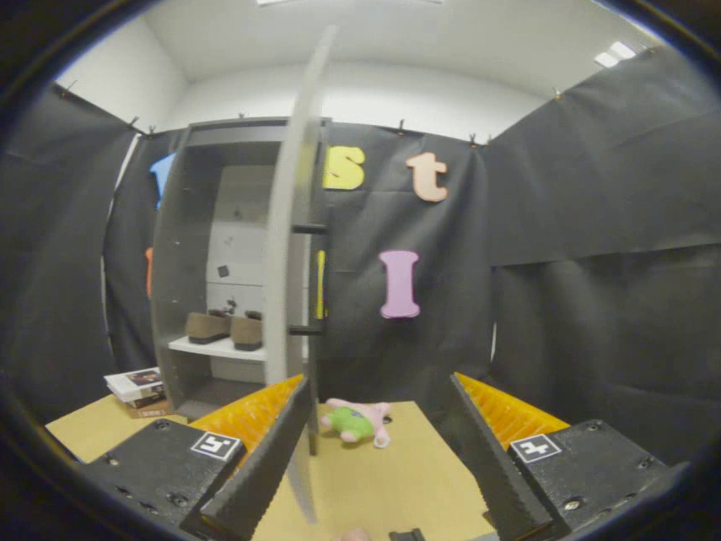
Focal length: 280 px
<question>does the spot at column 422, row 216 exceed 50cm in distance from the camera
True or false?</question>
<answer>True.</answer>
<question>Compared with the spot at column 246, row 193, is the white shelf at column 212, row 348 closer to the camera? True or false?</question>
<answer>True.</answer>
<question>Can you measure the grey shoe cabinet at column 171, row 261 to the white shelf at column 212, row 348 in centimeters?</question>
<answer>26.6</answer>
<question>Which has the lower depth value, the spot at column 556, row 170 or the grey shoe cabinet at column 171, row 261?</question>
<answer>grey shoe cabinet at column 171, row 261</answer>
